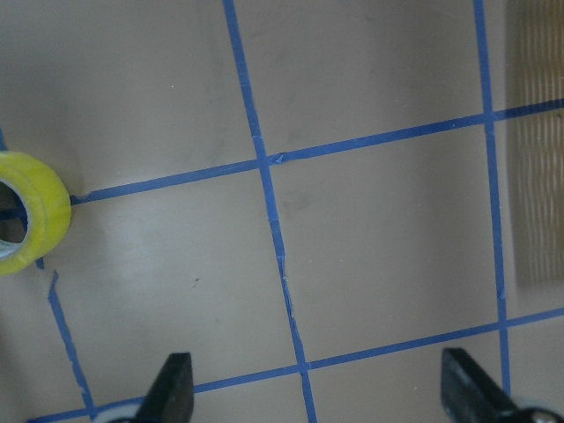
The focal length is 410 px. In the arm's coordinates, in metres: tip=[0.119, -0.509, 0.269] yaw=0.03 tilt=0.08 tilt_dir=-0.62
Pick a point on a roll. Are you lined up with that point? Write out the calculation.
Roll: pixel (41, 193)
Where the gripper would land: (279, 225)
Gap right in the image ≈ -0.216 m
Gap up in the image ≈ 0.045 m
Image right, in the arm's axes = (cos(yaw), sin(yaw)) = (cos(0.03), sin(0.03)) = (1.000, 0.030)
Image up, in the arm's axes = (-sin(yaw), cos(yaw)) = (-0.030, 1.000)
Move = gap right · image right + gap up · image up = -0.216 · (1.000, 0.030) + 0.045 · (-0.030, 1.000) = (-0.217, 0.039) m
Goal = tip + move = (0.119, -0.509) + (-0.217, 0.039) = (-0.098, -0.470) m
Distance to move = √((-0.217)² + 0.039²) = 0.220 m
Lined up (within 0.02 m)? 0.220 ≥ 0.02, so no
